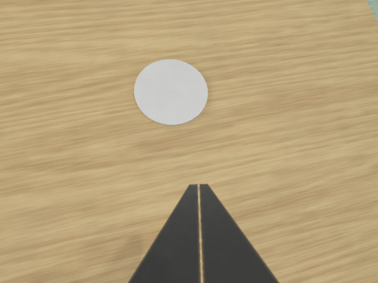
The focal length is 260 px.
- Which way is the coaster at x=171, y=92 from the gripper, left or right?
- Left, as far as I can tell.
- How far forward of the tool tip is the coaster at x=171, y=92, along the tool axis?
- Approximately 21.2cm.
